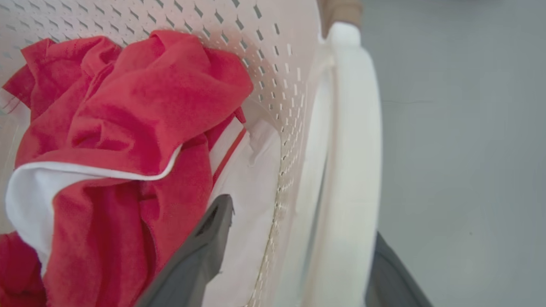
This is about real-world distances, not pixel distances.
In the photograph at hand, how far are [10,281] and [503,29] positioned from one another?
386 millimetres

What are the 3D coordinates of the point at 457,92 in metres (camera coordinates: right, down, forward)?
(0.151, -0.050, 0.204)

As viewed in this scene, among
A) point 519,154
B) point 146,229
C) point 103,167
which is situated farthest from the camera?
point 519,154

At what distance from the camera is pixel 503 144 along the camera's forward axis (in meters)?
0.196

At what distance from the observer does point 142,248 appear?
140 millimetres

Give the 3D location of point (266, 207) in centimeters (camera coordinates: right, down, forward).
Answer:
(-0.4, 3.6, 17.0)

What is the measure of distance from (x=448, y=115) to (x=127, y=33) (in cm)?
24.8

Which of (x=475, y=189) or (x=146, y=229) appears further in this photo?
(x=475, y=189)

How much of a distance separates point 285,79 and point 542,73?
0.226 metres

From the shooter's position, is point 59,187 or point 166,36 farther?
point 166,36

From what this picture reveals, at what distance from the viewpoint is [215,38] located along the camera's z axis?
0.521 ft

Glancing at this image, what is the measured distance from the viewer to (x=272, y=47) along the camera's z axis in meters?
0.138

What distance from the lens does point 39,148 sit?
17.3 cm

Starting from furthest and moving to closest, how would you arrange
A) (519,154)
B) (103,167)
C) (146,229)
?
1. (519,154)
2. (146,229)
3. (103,167)

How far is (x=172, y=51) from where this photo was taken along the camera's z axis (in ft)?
0.454

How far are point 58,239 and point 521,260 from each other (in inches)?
11.94

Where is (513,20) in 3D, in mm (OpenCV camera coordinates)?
(205, -114, 205)

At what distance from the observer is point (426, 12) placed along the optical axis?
213mm

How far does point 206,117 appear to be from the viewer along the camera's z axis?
13.9 cm

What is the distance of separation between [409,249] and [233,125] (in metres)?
0.162

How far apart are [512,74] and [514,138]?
0.054 metres

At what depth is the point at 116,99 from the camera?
0.125m

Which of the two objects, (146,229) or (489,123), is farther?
(489,123)
